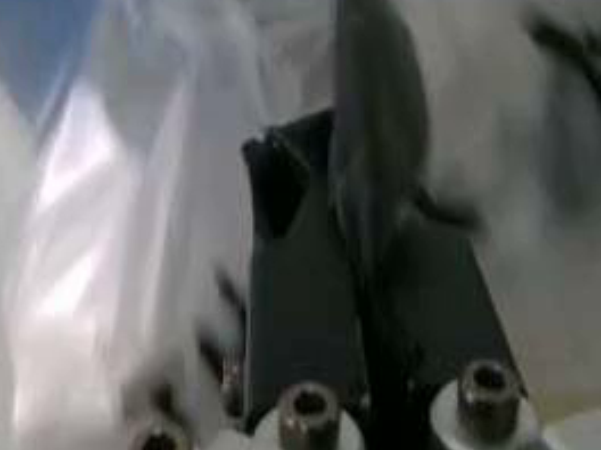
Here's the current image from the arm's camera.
So is the surface at (365, 135) further from the camera than 30 centimeters, would you say?
Answer: no
how far away is the surface at (33, 396) from the camera in this shot
Tell me briefly.
Answer: The surface at (33, 396) sits 26 centimeters from the camera.
Assess if the surface at (413, 380) is at a larger distance from the camera than the surface at (490, 112).
Answer: no
